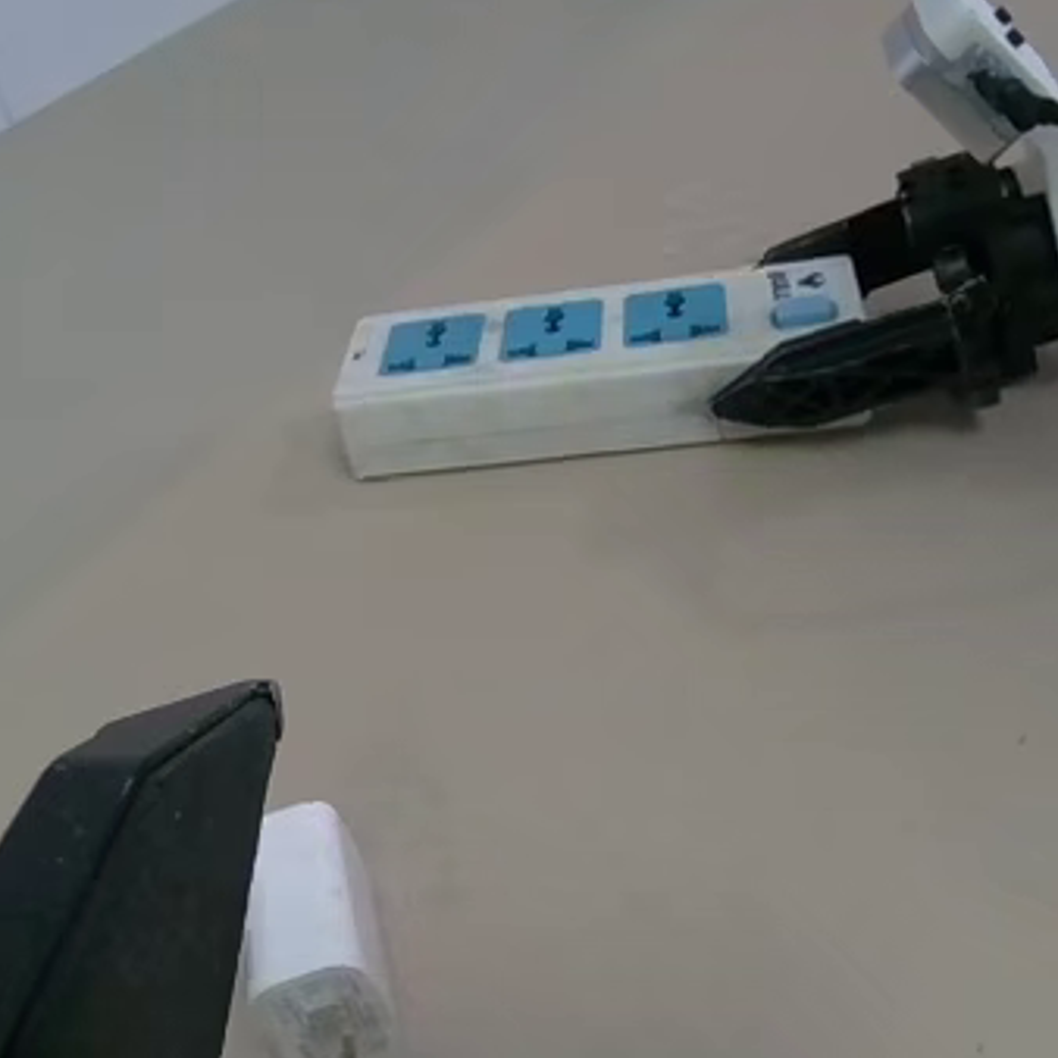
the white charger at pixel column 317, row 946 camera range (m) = 0.24
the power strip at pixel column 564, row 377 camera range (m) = 0.38
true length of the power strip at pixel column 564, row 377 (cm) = 14
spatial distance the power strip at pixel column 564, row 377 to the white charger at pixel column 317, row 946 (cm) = 21
